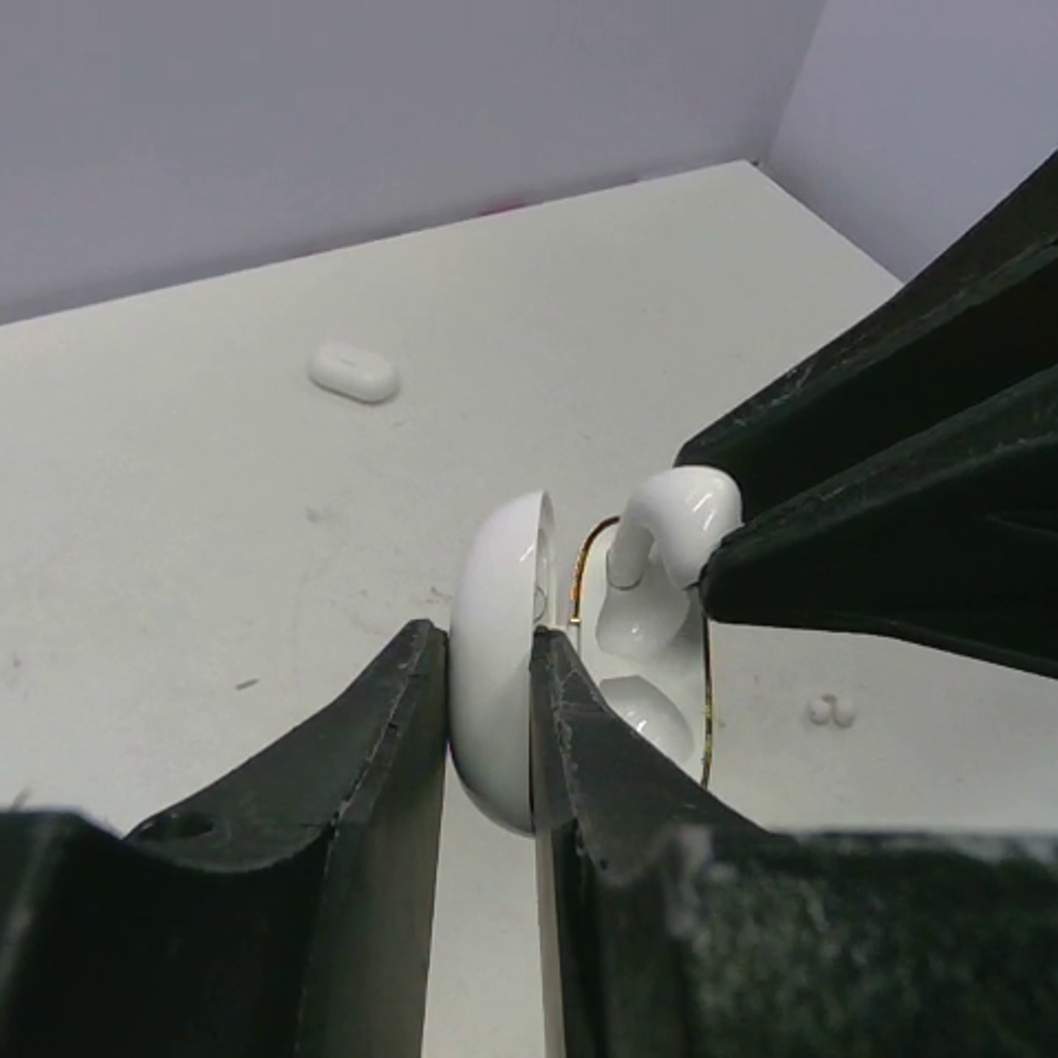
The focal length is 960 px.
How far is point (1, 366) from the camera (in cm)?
65.5
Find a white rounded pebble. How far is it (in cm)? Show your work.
Pixel: (351, 373)
Edge pixels: (311, 356), (397, 389)
Apparent size = sqrt((397 - 311)^2 + (389 - 356)^2) = 92 px
True size ≈ 6.8 cm
Distance from the camera = focal length * true size / apparent size = 960 * 6.8 / 92 = 71.0 cm
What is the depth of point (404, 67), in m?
0.721
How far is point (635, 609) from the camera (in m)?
0.156
